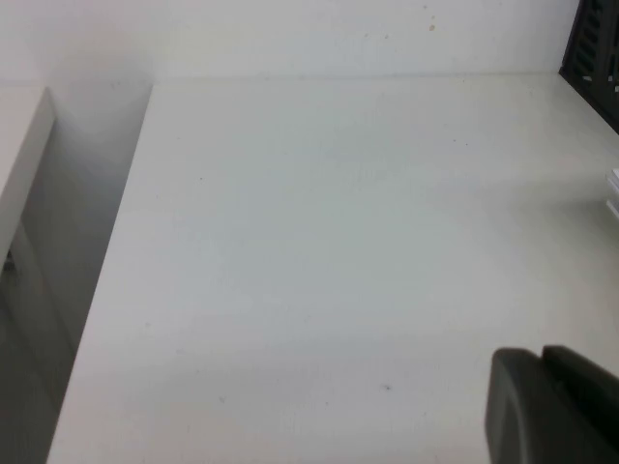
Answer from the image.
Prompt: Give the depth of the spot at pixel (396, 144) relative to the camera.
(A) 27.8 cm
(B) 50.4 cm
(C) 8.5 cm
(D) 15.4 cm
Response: B

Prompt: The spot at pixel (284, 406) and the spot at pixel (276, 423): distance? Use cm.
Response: 1.1 cm

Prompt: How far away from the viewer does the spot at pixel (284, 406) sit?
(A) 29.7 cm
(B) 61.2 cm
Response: A

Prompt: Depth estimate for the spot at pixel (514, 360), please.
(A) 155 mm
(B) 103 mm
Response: B

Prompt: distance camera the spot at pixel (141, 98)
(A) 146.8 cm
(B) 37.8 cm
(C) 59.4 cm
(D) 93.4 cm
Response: C

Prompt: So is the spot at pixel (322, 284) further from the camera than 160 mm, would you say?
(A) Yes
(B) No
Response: A

